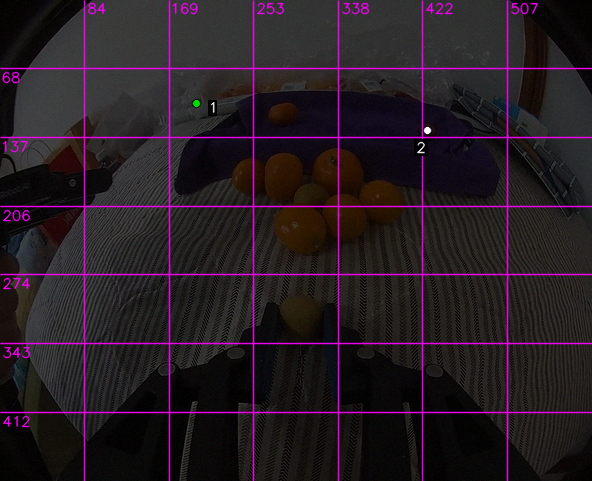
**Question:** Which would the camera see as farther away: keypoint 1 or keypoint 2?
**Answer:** keypoint 1

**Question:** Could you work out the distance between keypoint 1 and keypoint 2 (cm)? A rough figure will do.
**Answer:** approximately 41 cm

